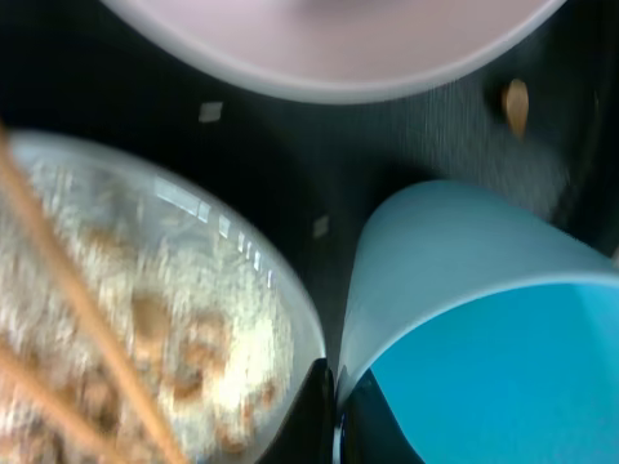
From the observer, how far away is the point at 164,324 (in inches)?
6.89

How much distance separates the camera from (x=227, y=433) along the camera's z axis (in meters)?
0.206

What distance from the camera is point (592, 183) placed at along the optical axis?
0.162m

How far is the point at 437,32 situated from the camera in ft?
0.372

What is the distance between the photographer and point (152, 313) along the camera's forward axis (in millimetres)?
172

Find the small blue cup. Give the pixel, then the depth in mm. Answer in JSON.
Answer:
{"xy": [537, 348], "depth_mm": 134}

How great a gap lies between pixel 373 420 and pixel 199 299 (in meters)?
0.121

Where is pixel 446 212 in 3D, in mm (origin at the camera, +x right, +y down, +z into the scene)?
(42, -6, 125)

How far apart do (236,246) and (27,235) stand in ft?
0.236

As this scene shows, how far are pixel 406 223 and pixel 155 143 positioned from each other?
9.1 cm

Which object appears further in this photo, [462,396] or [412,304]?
[462,396]

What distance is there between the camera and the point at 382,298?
0.319ft

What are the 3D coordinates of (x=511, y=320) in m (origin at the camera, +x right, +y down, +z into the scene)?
(0.072, 0.031, 0.143)

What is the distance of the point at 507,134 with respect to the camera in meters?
0.155

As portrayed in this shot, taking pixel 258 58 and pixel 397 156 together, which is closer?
pixel 258 58

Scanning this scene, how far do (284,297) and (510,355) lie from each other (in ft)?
0.290

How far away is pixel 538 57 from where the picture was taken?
142mm

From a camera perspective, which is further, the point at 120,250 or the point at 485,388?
the point at 120,250
